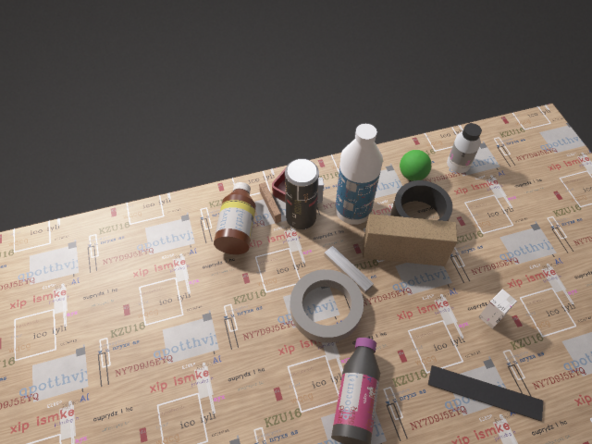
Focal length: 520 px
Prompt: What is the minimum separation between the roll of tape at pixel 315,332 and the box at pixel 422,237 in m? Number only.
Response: 0.053

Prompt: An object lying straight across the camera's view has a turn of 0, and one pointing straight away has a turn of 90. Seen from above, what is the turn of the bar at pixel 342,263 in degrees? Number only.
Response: 48

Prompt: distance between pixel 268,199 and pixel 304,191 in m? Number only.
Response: 0.120

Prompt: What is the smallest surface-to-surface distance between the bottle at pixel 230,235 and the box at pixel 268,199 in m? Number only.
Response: 0.018

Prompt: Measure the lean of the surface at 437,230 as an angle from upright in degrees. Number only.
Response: 90

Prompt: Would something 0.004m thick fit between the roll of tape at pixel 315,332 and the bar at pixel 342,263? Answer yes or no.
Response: Yes

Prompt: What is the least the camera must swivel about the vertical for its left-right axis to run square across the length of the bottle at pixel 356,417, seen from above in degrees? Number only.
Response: 13

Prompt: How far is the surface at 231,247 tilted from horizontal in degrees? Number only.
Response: 90

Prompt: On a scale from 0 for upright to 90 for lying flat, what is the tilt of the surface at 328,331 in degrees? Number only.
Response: 90

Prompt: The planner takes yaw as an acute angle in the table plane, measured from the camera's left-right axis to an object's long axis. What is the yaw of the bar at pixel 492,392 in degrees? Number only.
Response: 18

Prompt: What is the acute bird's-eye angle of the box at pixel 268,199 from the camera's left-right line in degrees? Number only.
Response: 67

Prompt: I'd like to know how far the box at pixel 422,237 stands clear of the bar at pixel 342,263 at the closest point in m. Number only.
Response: 0.025

